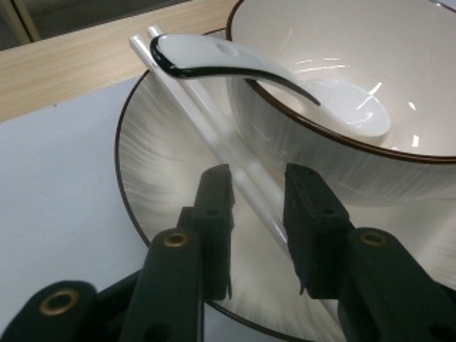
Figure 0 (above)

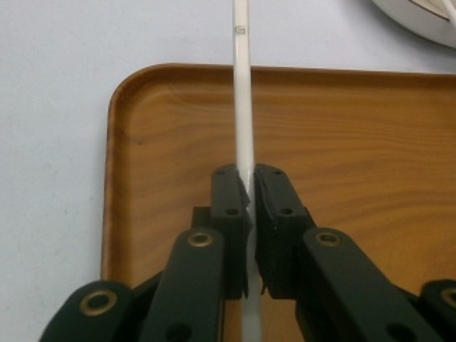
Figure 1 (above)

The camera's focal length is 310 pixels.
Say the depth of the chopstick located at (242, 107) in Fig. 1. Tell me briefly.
I'd say 0.104 m.
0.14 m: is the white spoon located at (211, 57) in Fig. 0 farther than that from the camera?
No
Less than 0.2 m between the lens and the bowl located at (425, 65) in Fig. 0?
Yes
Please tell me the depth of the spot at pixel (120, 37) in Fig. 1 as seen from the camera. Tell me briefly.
Somewhere near 0.193 m.
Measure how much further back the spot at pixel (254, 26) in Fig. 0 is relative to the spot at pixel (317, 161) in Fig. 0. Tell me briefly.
Around 0.038 m, I think.
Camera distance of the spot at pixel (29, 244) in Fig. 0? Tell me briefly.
0.135 m or so.
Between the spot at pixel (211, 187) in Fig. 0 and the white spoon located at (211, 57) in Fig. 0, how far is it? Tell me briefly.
0.036 m or so.
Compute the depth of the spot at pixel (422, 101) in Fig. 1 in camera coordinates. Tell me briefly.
Looks like 0.209 m.
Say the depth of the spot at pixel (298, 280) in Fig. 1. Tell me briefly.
Estimated at 0.074 m.
